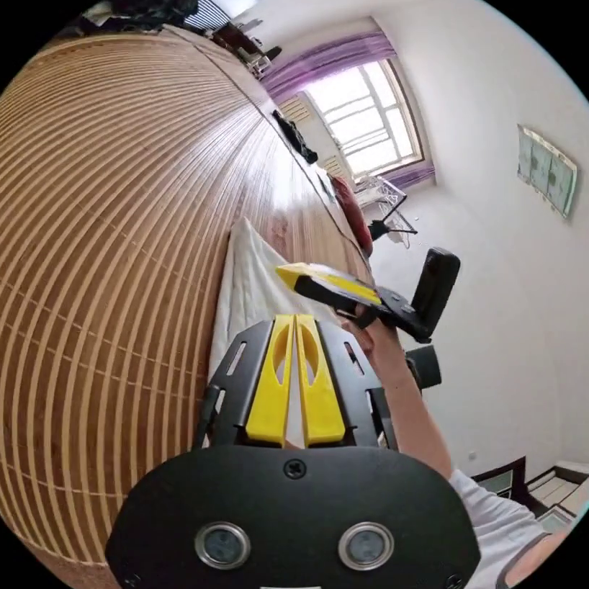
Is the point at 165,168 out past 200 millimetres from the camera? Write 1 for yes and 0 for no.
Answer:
1
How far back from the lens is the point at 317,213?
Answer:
940 millimetres
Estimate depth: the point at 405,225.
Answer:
3455 millimetres
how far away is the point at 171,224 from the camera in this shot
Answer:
240 millimetres
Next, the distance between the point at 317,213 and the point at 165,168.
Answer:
781 millimetres
